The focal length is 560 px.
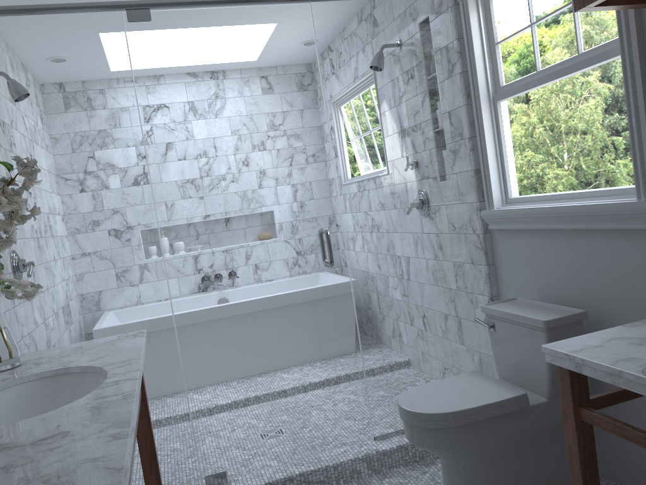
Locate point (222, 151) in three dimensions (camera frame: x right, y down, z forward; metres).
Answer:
(-1.25, -1.13, 6.95)

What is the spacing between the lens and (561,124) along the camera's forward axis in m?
13.3

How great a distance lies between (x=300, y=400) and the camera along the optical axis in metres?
4.99

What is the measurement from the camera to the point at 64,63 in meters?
6.73

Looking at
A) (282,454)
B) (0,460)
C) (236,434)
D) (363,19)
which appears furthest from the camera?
(363,19)

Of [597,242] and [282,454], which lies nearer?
[597,242]

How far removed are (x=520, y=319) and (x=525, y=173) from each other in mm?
12412

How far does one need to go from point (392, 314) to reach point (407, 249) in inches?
27.8

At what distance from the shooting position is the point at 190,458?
4.38m

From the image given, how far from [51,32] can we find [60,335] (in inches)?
136

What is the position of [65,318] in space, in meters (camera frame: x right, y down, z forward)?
(-2.58, 0.76, 5.60)

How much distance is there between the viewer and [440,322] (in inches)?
214

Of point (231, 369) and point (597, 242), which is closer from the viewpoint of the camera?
point (597, 242)

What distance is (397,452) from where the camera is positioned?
8.62 feet

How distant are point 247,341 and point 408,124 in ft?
9.59

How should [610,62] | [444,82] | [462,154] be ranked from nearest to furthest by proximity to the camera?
1. [462,154]
2. [444,82]
3. [610,62]

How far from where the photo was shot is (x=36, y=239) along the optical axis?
217 inches

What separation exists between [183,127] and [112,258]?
6.08 ft

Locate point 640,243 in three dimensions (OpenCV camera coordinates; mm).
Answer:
(1103, 3, 1943)

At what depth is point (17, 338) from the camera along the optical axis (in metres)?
4.61

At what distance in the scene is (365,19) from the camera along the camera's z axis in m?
7.00

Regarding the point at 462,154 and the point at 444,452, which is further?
the point at 462,154

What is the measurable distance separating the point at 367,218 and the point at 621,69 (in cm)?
942
